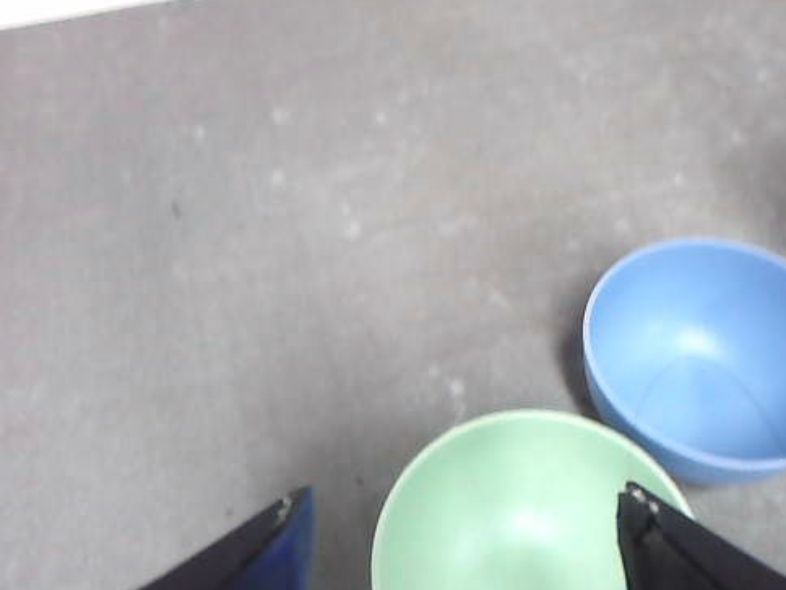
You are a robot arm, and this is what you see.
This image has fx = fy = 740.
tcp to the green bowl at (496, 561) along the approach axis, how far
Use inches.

8.4 inches

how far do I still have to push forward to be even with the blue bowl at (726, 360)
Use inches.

12.5 inches

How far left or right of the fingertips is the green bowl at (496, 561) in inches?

0.6 inches right

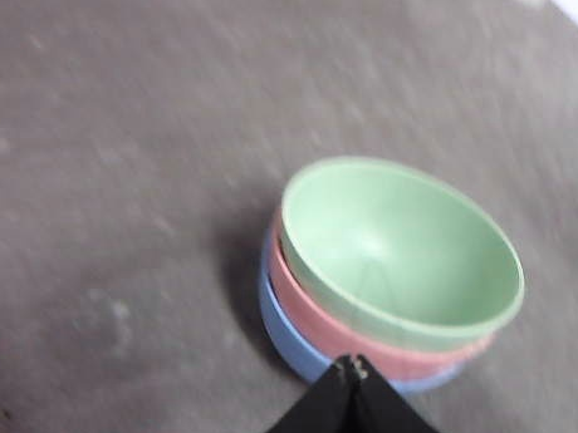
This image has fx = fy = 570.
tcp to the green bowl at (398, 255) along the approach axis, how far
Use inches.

11.2 inches

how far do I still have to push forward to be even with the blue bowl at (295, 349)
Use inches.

6.7 inches

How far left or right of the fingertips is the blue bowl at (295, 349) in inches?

1.2 inches left

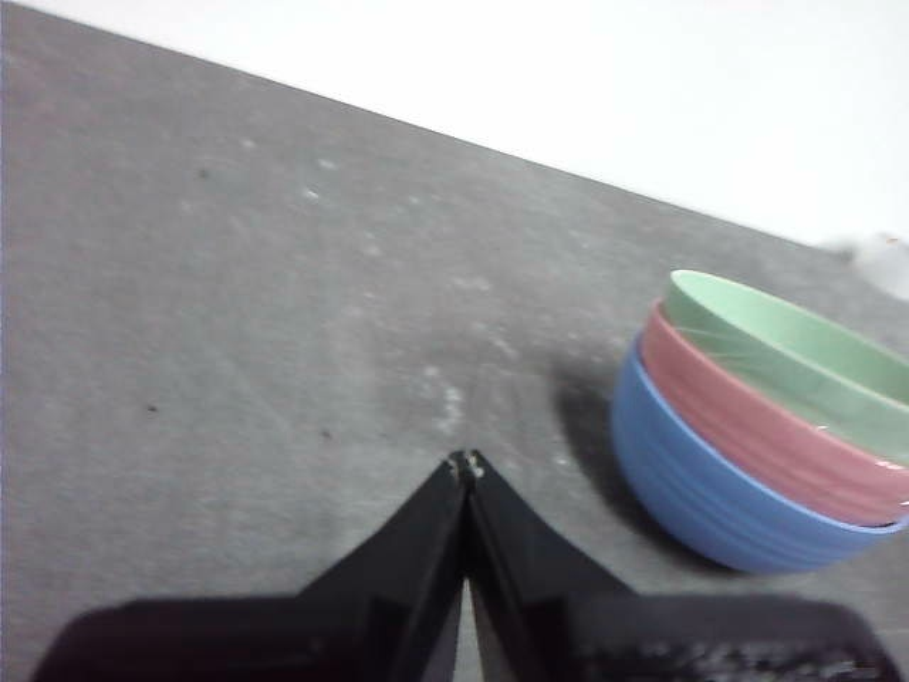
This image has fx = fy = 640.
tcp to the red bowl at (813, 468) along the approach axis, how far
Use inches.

4.1 inches

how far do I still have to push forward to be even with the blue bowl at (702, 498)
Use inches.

5.0 inches

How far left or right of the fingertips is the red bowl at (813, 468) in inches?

5.3 inches right

